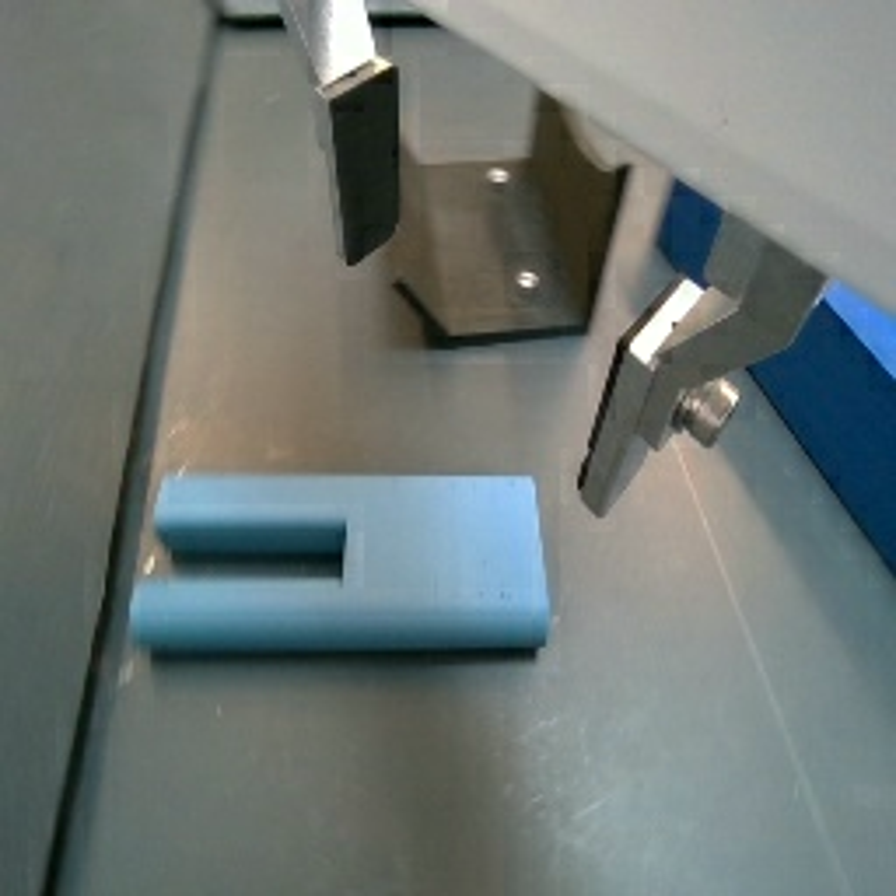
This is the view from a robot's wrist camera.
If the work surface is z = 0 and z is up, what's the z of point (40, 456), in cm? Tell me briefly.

Its height is 3.0cm.

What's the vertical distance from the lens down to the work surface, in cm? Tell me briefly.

It's 20.1cm up.

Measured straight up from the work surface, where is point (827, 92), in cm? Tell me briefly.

It's 17.7cm up.

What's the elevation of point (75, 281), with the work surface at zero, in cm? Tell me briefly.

It's 3.4cm up.

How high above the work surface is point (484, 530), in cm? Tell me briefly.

It's 2.0cm up.

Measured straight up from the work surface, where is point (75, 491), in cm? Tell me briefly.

It's 2.1cm up.

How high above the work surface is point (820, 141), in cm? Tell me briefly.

It's 17.3cm up.

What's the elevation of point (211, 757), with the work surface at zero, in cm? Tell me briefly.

It's 0.0cm up.

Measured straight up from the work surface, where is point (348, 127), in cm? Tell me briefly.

It's 12.7cm up.

